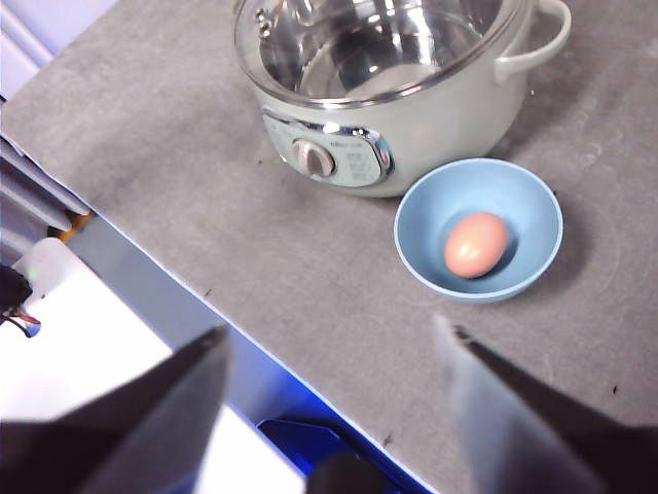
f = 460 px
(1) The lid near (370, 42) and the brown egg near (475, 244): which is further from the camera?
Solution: lid
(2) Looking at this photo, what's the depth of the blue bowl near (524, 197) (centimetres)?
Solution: 36.7
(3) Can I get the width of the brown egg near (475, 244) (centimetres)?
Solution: 5.7
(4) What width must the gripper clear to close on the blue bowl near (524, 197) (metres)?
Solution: 0.120
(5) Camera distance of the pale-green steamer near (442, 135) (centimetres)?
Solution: 36.1
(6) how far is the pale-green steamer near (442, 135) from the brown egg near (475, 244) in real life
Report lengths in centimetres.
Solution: 8.9
